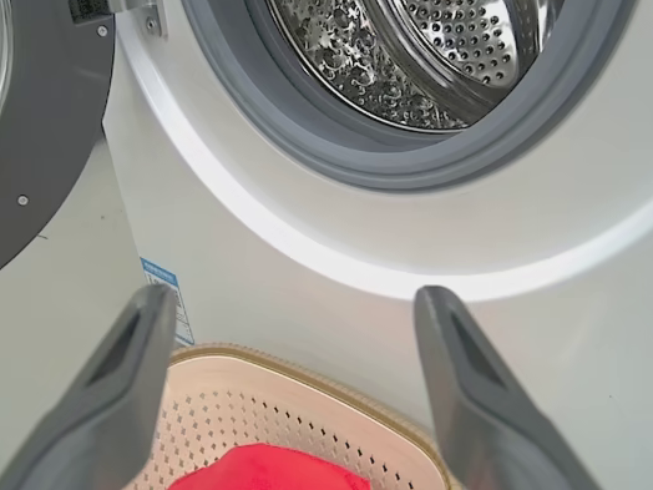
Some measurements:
[request] Tell me if the spot at 371,145 is beyond 69 cm from the camera. Return a boolean.
[reply] False
[request] How far off is the spot at 242,106 from the spot at 532,345? Give it in cm. Tell me briefly.
[reply] They're about 26.3 cm apart.
[request] How far is the spot at 532,345 from me, looking through this camera? Give it in cm. Tell me briefly.
[reply] The depth is 38.8 cm.
[request] What is the distance between the camera and the spot at 443,151? Give it in cm. Tell me briefly.
[reply] Estimated at 38.2 cm.
[request] Can you measure the spot at 443,151 to the spot at 522,407? Give it in cm. Tell me briefly.
[reply] Close to 31.2 cm.
